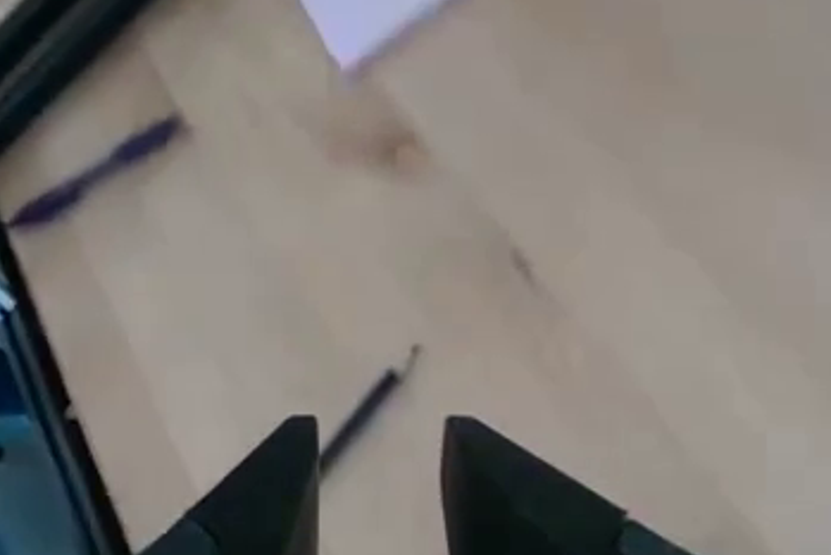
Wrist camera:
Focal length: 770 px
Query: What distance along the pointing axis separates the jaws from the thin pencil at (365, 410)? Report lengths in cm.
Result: Approximately 21.0 centimetres.
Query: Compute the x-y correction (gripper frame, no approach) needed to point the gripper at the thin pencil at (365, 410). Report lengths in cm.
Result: Right by 1.3 centimetres, then down by 10.4 centimetres.
